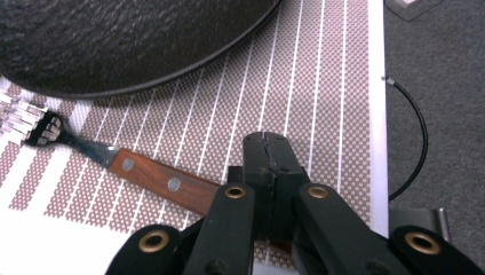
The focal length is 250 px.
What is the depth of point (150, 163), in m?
0.115
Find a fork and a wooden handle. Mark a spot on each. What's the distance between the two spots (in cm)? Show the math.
Fork: pixel (34, 127), depth ≈ 14.5 cm
Wooden handle: pixel (177, 186), depth ≈ 10.6 cm
Offset in the image plane ≈ 9.8 cm
Depth offset = 14.5 - 10.6 = 3.9 cm
Straight-line distance = √(offset in the image plane² + depth offset²) = √(9.8² + 3.9²) = 10.5 cm
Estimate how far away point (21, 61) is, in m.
0.138
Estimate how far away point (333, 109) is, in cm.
12.2
